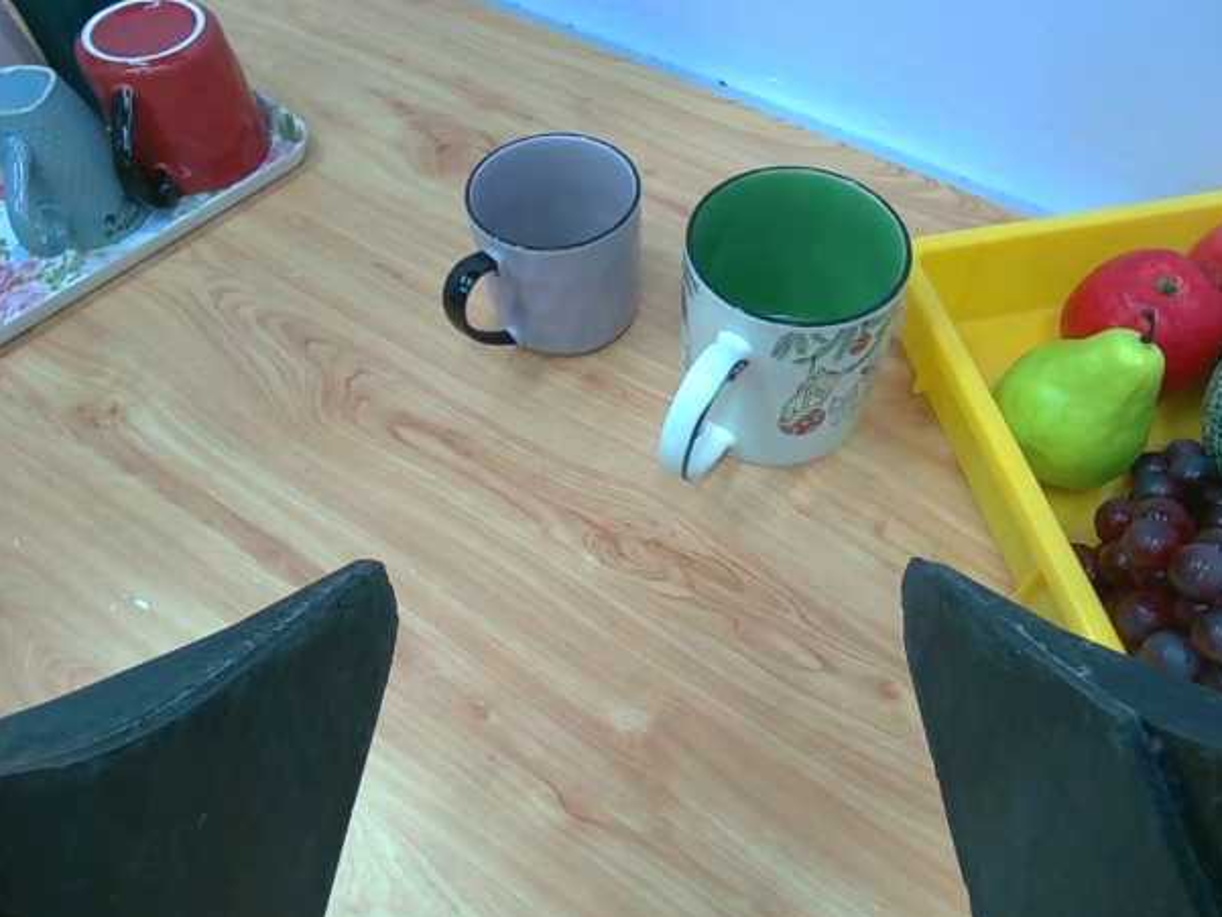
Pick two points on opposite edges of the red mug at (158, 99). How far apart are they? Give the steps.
Physical size: about 8.4 cm
Edges: (107, 118), (241, 69)
Size in pixels = sqrt((241 - 107)^2 + (118 - 69)^2) = 143 px
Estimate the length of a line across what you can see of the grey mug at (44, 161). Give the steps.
Physical size: about 6.0 cm
Edges: (7, 182), (101, 130)
Size in pixels = sqrt((101 - 7)^2 + (182 - 130)^2) = 107 px
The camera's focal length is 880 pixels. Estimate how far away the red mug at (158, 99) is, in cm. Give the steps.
Depth = focal length * physical size / size in pixels = 880 * 8.4 / 143 = 51.7 cm
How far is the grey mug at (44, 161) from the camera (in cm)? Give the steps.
Depth = focal length * physical size / size in pixels = 880 * 6.0 / 107 = 49.3 cm
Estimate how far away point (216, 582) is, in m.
0.42
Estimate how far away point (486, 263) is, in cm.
42.8
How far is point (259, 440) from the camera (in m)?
0.47
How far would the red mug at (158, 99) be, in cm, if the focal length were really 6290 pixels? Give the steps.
Depth = focal length * physical size / size in pixels = 6290 * 8.4 / 143 = 369.5 cm
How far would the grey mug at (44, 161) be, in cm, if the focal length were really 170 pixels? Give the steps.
Depth = focal length * physical size / size in pixels = 170 * 6.0 / 107 = 9.5 cm
